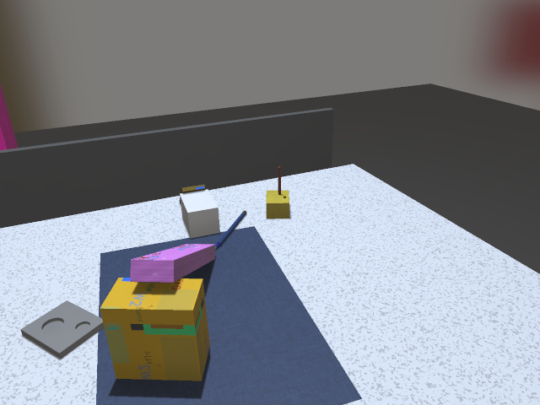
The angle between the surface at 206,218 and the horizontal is 90°.
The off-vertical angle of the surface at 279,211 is 0°.
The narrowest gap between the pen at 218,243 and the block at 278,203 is 4.0 centimeters.
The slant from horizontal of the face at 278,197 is 1°.
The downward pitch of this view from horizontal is 26°.
